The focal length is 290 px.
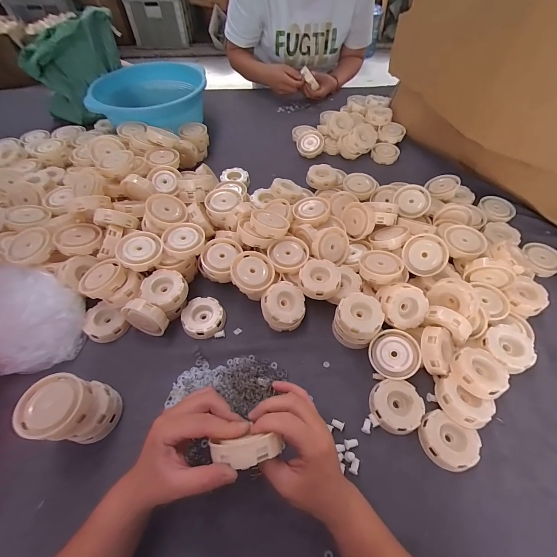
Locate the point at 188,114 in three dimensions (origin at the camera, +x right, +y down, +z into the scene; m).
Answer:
(-0.232, -0.424, 0.746)

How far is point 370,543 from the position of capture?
0.838 feet

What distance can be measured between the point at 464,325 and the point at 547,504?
0.210 metres

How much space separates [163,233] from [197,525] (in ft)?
1.285

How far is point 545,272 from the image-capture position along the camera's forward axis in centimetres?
51.0

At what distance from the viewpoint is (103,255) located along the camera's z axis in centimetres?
46.9

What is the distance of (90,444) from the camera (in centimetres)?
36.9

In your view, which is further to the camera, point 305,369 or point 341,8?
point 341,8

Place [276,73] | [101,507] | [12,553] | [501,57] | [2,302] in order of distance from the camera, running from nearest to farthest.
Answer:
[101,507], [12,553], [2,302], [501,57], [276,73]

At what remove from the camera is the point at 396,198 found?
571 millimetres

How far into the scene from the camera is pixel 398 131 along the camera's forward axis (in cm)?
72.4

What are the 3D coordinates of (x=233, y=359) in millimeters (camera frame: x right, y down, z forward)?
(-67, 120, 430)

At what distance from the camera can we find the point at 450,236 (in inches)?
19.59

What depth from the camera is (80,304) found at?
44.2 centimetres

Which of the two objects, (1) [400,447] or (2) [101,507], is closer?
(2) [101,507]

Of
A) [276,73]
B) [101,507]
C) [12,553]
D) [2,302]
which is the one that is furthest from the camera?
[276,73]

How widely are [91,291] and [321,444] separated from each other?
1.255 ft

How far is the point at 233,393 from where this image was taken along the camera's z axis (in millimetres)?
383

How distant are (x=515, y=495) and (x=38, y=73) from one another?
1.249m

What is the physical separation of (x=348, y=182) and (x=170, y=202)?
0.362 m

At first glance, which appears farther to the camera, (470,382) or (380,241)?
(380,241)

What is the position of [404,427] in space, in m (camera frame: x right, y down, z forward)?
(0.160, 0.189, 0.366)

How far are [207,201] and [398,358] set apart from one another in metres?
0.407
